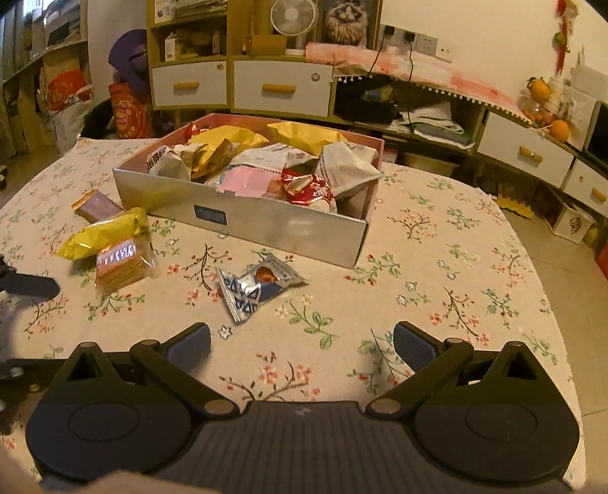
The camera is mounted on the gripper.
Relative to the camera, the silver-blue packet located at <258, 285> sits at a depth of 7.1 in.
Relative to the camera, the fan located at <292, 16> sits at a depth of 30.4 in.
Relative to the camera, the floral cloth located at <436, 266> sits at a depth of 9.2 in.
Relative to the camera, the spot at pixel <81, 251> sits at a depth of 7.1 in.
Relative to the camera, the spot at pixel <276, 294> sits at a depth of 7.8 in.
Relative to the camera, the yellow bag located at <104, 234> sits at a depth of 7.5 in.
